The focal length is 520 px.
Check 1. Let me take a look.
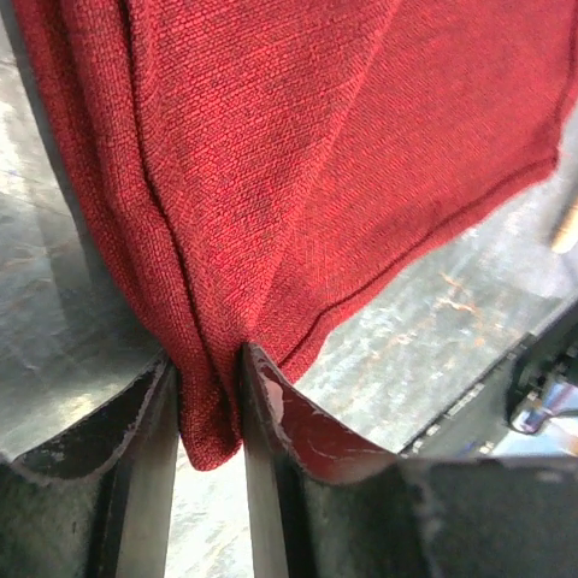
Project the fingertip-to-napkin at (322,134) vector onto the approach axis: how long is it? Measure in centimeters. about 4.5 cm
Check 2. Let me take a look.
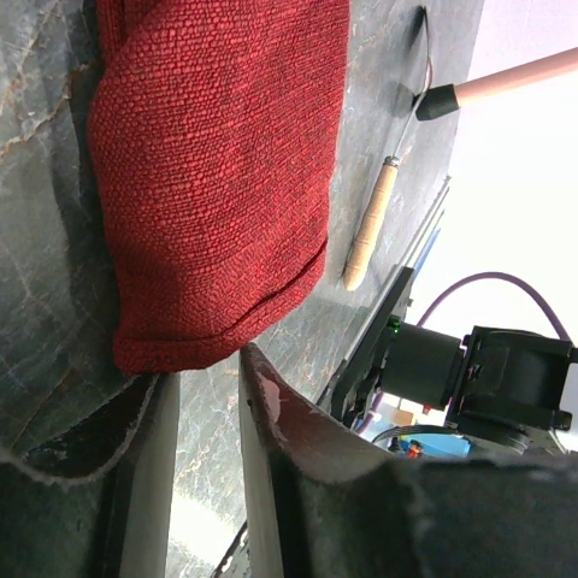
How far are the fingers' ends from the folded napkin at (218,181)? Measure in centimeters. about 6.3 cm
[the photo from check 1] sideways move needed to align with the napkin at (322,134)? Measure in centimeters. 3.3 cm right
